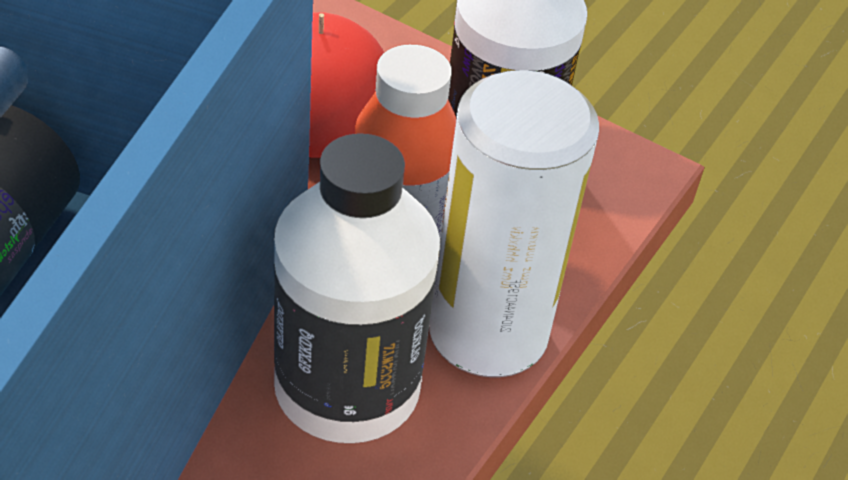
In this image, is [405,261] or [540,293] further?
[540,293]

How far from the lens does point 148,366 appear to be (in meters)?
0.465

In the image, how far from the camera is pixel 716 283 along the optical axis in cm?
144.6

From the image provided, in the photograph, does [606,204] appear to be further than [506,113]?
Yes

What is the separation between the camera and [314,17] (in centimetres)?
64.1

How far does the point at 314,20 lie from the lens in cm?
63.8

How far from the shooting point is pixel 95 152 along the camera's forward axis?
2.004ft

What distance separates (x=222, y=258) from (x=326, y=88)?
5.45 inches

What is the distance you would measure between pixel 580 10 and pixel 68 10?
22.3 centimetres

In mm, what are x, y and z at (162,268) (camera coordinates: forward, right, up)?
(449, -87, -9)

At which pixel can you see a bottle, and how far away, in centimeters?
(353, 295), 49.0 centimeters

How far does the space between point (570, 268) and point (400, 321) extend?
0.486 ft

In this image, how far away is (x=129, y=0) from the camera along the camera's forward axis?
0.538 meters

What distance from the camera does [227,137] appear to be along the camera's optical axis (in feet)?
1.554

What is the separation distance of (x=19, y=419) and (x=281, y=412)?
0.653 feet

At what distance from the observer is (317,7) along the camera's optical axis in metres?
0.747

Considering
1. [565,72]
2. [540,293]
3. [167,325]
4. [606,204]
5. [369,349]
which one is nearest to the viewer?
[167,325]

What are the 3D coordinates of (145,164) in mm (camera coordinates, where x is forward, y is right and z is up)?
(417, -86, 23)
